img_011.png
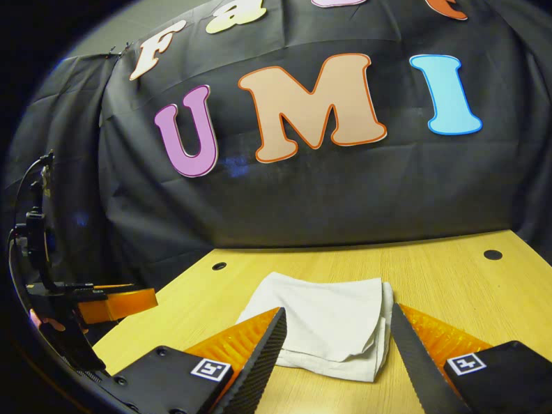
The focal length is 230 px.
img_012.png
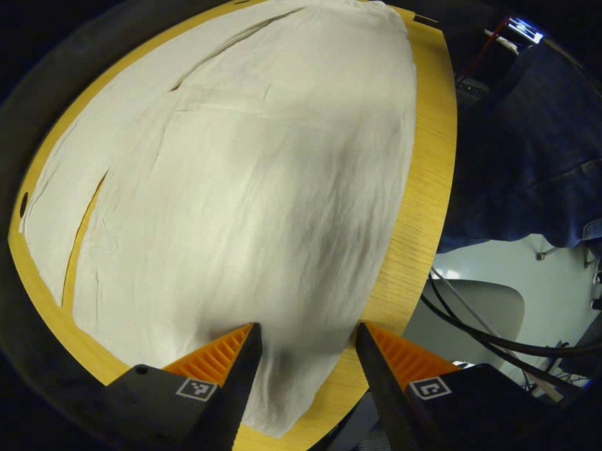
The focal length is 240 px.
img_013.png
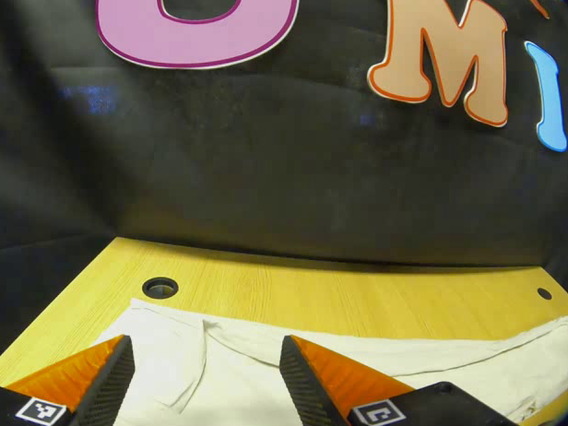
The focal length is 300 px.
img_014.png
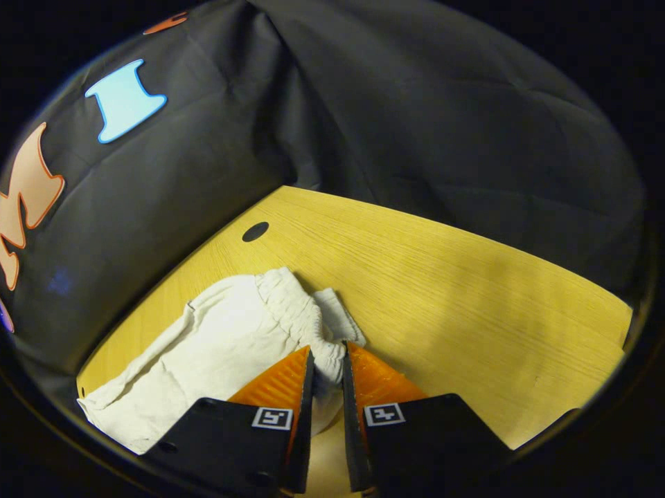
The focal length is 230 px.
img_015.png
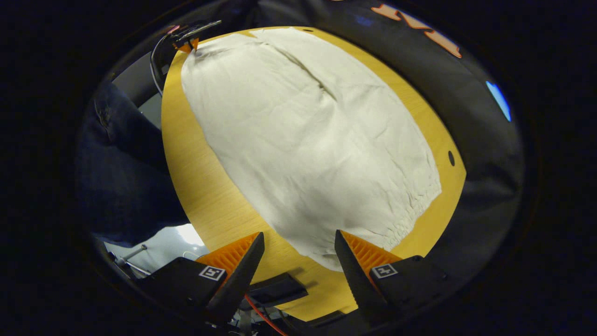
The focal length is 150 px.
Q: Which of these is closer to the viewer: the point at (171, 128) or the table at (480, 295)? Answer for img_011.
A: the table at (480, 295)
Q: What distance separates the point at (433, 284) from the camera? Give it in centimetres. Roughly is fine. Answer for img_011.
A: 37 cm
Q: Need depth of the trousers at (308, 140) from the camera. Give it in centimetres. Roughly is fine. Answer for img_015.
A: 21 cm
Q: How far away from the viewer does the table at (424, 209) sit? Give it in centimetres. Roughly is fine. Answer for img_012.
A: 14 cm
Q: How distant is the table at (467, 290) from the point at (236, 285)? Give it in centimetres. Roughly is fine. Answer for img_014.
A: 23 cm
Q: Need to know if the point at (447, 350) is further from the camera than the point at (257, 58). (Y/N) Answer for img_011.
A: N
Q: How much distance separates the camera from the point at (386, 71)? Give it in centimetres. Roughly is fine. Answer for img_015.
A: 34 cm
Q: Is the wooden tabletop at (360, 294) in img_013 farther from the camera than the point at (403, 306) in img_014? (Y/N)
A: Y
